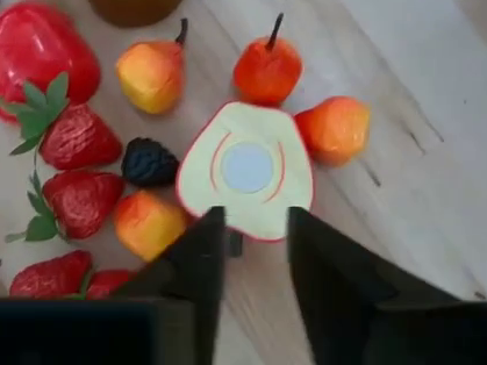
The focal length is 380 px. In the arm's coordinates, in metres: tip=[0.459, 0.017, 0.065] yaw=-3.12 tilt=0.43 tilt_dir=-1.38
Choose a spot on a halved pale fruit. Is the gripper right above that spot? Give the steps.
Halved pale fruit: at (245, 169)
Going straight down, the gripper lands at: (257, 211)
Gap right in the picture ≈ -0.004 m
Gap up in the picture ≈ 0.017 m
Picture right, in the arm's axes = (cos(yaw), sin(yaw)) = (cos(-3.12), sin(-3.12)) = (-1.000, -0.022)
Picture up, in the arm's axes = (-sin(yaw), cos(yaw)) = (0.022, -1.000)
Move = gap right × picture right + gap up × picture up = -0.004 × (-1.000, -0.022) + 0.017 × (0.022, -1.000) = (0.004, -0.017) m
New position = tip + move = (0.459, 0.017) + (0.004, -0.017) = (0.463, 0.000) m
Distance to move = √(0.004² + (-0.017)²) = 0.017 m
Lined up (within 0.02 m)? 0.017 < 0.02, so yes
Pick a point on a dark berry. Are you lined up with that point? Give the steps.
Dark berry: at (149, 166)
Going straight down, the gripper lands at: (257, 211)
Gap right in the picture ≈ -0.047 m
Gap up in the picture ≈ 0.018 m
Picture right, in the arm's axes = (cos(yaw), sin(yaw)) = (cos(-3.12), sin(-3.12)) = (-1.000, -0.022)
Picture up, in the arm's axes = (-sin(yaw), cos(yaw)) = (0.022, -1.000)
Move = gap right × picture right + gap up × picture up = -0.047 × (-1.000, -0.022) + 0.018 × (0.022, -1.000) = (0.047, -0.017) m
New position = tip + move = (0.459, 0.017) + (0.047, -0.017) = (0.506, 0.000) m
Distance to move = √(0.047² + (-0.017)²) = 0.050 m
Lined up (within 0.02 m)? 0.050 ≥ 0.02, so no
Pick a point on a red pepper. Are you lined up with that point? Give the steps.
Red pepper: at (33, 47)
Going straight down, the gripper lands at: (257, 211)
Gap right in the picture ≈ -0.099 m
Gap up in the picture ≈ 0.072 m
Picture right, in the arm's axes = (cos(yaw), sin(yaw)) = (cos(-3.12), sin(-3.12)) = (-1.000, -0.022)
Picture up, in the arm's axes = (-sin(yaw), cos(yaw)) = (0.022, -1.000)
Move = gap right × picture right + gap up × picture up = -0.099 × (-1.000, -0.022) + 0.072 × (0.022, -1.000) = (0.101, -0.070) m
New position = tip + move = (0.459, 0.017) + (0.101, -0.070) = (0.560, -0.053) m
Distance to move = √(0.101² + (-0.070)²) = 0.123 m
Lined up (within 0.02 m)? 0.123 ≥ 0.02, so no
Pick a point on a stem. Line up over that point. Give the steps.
Stem: at (273, 37)
Going straight down, the gripper lands at: (257, 211)
Gap right in the picture ≈ 0.007 m
Gap up in the picture ≈ 0.067 m
Picture right, in the arm's axes = (cos(yaw), sin(yaw)) = (cos(-3.12), sin(-3.12)) = (-1.000, -0.022)
Picture up, in the arm's axes = (-sin(yaw), cos(yaw)) = (0.022, -1.000)
Move = gap right × picture right + gap up × picture up = 0.007 × (-1.000, -0.022) + 0.067 × (0.022, -1.000) = (-0.006, -0.067) m
New position = tip + move = (0.459, 0.017) + (-0.006, -0.067) = (0.453, -0.050) m
Distance to move = √((-0.006)² + (-0.067)²) = 0.067 m
Lined up to begin with (within 0.02 m)? 0.067 ≥ 0.02, so no
